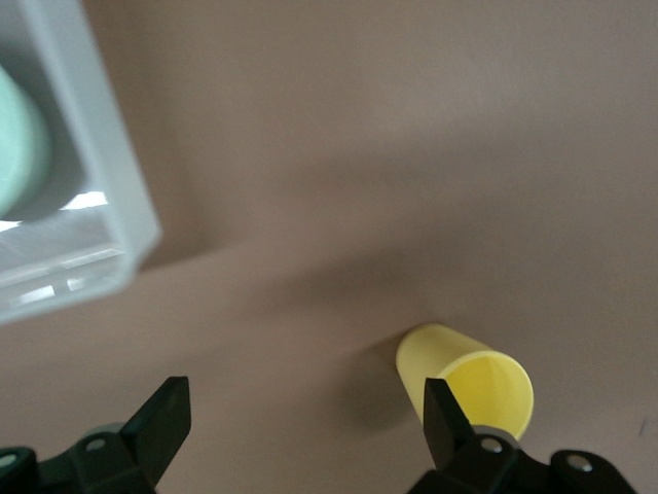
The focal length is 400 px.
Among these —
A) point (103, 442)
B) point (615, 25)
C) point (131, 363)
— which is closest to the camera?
point (103, 442)

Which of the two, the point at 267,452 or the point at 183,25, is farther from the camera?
the point at 267,452

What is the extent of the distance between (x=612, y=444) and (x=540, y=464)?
0.374m

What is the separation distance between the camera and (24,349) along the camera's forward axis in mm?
274

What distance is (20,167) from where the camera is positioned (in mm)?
249

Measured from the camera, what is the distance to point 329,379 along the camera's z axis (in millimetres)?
317

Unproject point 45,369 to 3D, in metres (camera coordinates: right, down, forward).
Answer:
(-0.203, 0.084, 0.279)

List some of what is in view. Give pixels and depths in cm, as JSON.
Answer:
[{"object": "box", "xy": [102, 176], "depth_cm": 19.3}, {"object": "cup", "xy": [463, 377], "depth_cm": 31.1}]

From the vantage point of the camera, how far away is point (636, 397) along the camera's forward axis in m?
0.377

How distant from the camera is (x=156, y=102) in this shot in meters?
0.265

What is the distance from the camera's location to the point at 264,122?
0.917ft

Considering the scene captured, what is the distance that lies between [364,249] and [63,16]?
0.244 m

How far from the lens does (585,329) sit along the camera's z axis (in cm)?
35.5

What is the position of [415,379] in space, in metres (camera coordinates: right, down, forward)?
(0.058, 0.089, 0.276)

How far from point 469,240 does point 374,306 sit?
9.3cm

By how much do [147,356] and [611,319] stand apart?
394 millimetres

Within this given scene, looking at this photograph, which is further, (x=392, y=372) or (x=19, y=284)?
(x=392, y=372)

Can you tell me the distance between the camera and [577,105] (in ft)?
1.048
